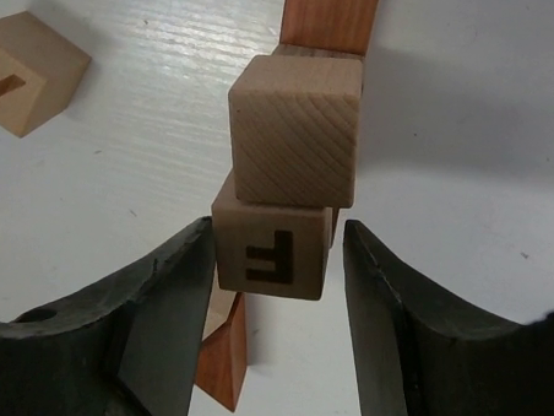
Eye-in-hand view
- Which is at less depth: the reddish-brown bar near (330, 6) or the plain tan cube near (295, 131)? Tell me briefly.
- The plain tan cube is closest.
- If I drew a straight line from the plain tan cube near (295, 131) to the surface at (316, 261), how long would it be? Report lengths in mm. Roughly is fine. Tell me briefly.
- 38 mm or so.
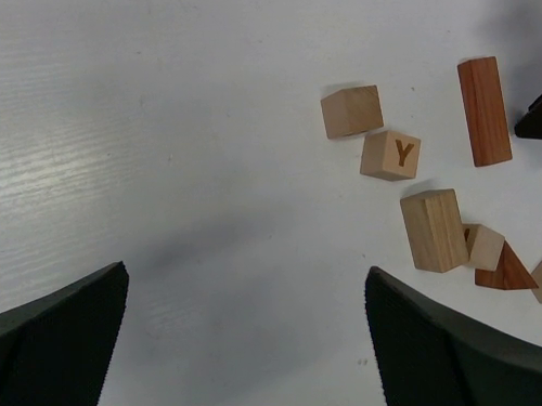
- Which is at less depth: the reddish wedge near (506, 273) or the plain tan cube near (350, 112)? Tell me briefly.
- The plain tan cube is closest.
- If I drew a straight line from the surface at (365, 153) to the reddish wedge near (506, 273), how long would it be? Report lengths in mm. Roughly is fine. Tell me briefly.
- 156 mm or so.
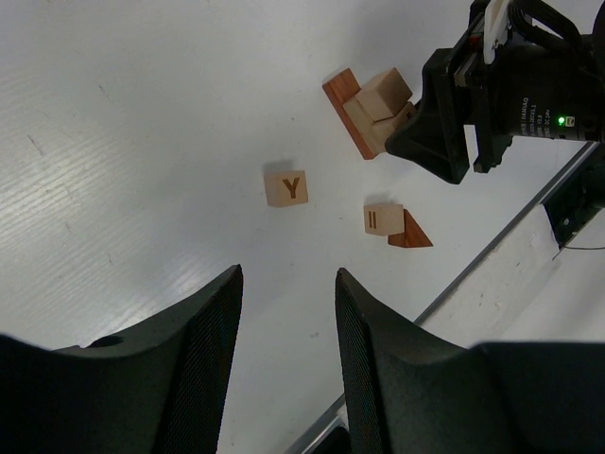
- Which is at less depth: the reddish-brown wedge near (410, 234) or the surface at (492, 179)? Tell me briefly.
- The reddish-brown wedge near (410, 234) is closest.
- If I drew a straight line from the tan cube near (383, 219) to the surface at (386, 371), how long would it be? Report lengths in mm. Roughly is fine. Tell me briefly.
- 329 mm or so.
